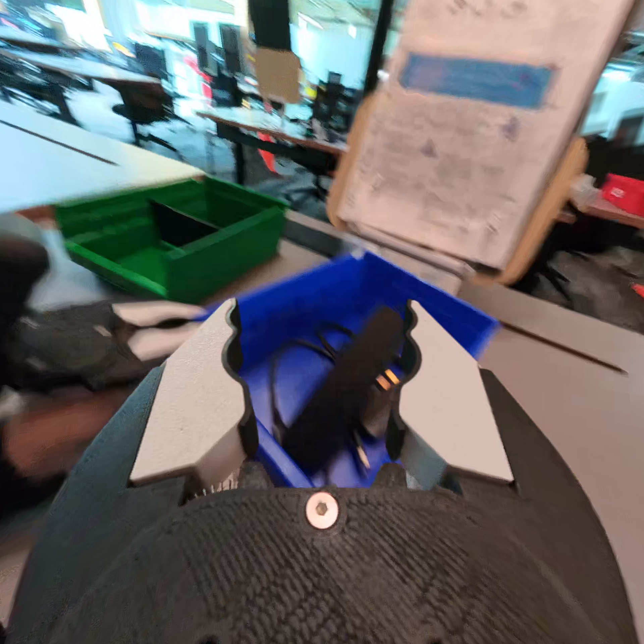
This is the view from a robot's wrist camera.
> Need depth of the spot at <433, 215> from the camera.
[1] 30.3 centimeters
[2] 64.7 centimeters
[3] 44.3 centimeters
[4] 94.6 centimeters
3
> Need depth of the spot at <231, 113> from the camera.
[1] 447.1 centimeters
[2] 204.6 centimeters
2
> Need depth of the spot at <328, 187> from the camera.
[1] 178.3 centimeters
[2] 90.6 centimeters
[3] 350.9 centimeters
3
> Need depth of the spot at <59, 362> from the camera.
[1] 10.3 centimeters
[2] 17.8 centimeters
2
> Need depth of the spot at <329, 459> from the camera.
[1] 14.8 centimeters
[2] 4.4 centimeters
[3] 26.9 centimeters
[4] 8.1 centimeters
3
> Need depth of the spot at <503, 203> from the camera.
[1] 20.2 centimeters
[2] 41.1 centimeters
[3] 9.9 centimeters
2
